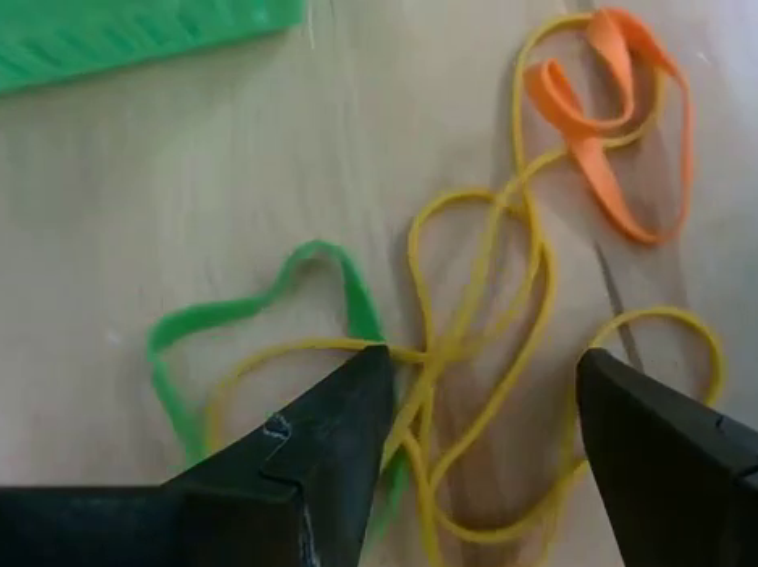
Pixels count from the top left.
In the pointing direction, the distance still to close between the jaws and the green basket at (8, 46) is 1.2 cm.
To face the green basket head-on, the hand should translate 9.2 cm to the left and 6.4 cm up.
